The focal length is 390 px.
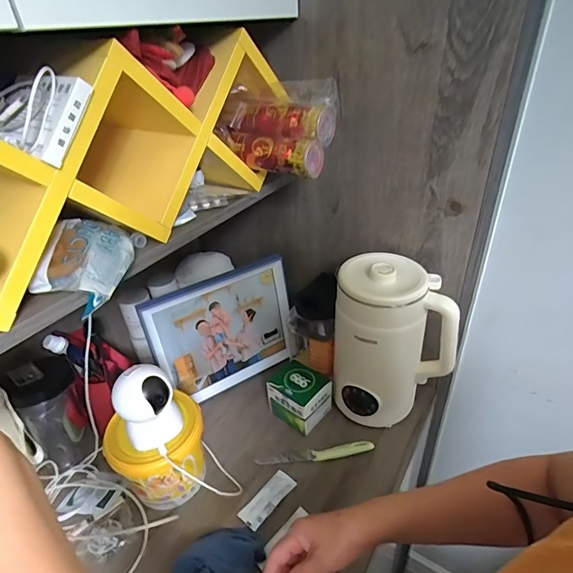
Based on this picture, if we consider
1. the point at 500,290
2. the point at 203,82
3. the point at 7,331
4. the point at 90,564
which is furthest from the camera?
the point at 500,290

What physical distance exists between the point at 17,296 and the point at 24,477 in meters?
0.158

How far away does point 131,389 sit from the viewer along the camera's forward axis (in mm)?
494

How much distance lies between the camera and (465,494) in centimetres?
39.6

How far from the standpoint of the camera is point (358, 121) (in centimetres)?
57.6

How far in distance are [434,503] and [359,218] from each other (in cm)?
40.1

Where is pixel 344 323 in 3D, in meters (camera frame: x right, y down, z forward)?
(0.088, 0.056, 0.594)

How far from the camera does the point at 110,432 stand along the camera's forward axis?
0.542 meters

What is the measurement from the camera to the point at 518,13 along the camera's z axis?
0.409 metres

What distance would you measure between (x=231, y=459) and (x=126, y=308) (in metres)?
0.338

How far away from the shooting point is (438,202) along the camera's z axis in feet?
1.857

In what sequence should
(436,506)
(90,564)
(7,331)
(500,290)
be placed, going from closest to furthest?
(7,331) < (436,506) < (90,564) < (500,290)

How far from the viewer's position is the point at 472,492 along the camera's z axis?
0.395 m

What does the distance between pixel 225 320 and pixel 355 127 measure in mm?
404

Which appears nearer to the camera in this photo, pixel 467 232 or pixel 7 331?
pixel 7 331

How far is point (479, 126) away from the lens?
18.95 inches

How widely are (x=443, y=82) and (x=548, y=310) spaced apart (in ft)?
1.353

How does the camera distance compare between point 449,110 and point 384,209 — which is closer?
point 449,110

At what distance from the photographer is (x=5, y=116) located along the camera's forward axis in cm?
35.2

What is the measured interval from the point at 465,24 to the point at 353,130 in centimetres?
17.1

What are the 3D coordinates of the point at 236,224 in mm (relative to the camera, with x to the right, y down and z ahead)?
(-104, -127, 806)

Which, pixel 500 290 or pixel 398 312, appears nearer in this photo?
pixel 398 312

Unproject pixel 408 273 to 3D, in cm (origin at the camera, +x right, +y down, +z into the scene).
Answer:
(17.9, -2.0, 57.5)
